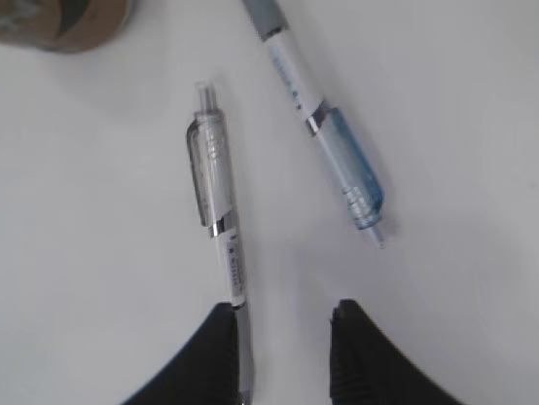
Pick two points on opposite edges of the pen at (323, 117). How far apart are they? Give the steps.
True size ≈ 1.4 cm
Opposite edges: (307, 126), (339, 110)
Size in pixels = √((339 − 307)² + (126 − 110)²) = 36 px
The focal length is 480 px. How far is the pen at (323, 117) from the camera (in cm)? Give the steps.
Depth = focal length × true size ÷ size in pixels = 480 × 1.4 ÷ 36 = 18.7 cm
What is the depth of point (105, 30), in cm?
18.0
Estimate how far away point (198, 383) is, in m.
0.081
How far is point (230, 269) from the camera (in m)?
0.206
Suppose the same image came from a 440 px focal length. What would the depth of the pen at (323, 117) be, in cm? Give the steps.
Depth = focal length × true size ÷ size in pixels = 440 × 1.4 ÷ 36 = 17.1 cm
